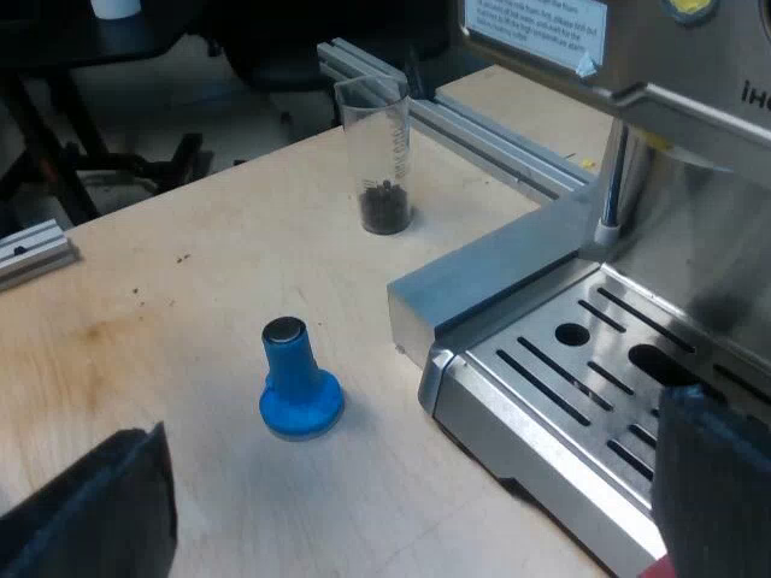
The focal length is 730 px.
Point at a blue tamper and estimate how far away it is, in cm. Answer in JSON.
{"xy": [301, 402], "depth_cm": 43.7}
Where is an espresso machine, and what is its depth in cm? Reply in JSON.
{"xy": [624, 294], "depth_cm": 43.2}
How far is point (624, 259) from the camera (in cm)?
43.6
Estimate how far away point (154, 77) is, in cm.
252.5
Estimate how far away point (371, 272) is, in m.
0.556
